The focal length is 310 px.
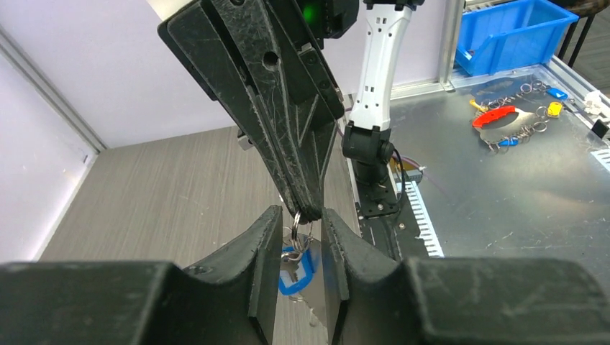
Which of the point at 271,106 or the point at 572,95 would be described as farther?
the point at 572,95

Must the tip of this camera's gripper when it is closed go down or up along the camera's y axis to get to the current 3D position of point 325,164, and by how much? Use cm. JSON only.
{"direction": "up", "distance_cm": 2.3}

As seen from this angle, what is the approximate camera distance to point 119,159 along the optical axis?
0.88m

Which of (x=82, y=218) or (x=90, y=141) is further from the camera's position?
(x=90, y=141)

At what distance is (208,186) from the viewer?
73.6 centimetres

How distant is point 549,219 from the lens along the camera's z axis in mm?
524

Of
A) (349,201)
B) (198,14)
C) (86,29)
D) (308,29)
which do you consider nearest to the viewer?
(198,14)

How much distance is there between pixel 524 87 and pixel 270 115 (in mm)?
839

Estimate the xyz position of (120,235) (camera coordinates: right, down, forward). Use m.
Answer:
(-0.409, 0.135, 0.685)

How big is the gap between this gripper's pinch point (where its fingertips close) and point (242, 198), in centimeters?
55.9

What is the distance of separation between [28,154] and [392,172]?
0.84m

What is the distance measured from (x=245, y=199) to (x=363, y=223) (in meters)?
0.26

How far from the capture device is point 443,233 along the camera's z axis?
0.54 m

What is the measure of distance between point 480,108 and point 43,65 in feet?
3.48

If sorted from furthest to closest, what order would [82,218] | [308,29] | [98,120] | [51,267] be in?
[98,120] → [82,218] → [308,29] → [51,267]

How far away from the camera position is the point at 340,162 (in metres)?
0.70

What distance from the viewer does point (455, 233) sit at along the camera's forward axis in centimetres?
53.9

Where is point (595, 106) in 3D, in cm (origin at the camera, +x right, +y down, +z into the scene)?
(62.4, -14.6, 66.1)

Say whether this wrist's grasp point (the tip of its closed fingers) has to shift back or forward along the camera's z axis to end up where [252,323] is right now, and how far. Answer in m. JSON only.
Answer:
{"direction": "back", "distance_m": 0.082}

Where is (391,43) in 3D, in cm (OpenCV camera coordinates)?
(13.4, -20.3, 47.9)

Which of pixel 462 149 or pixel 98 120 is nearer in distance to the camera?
pixel 462 149

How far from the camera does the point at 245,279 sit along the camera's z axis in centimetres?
6.6

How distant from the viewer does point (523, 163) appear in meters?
0.61

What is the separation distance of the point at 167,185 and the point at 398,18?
0.62 meters

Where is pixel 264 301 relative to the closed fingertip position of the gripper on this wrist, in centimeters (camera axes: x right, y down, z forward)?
(-0.9, 1.8, -6.3)

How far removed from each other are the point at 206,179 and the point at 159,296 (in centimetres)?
75.3

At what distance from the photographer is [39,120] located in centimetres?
77.0
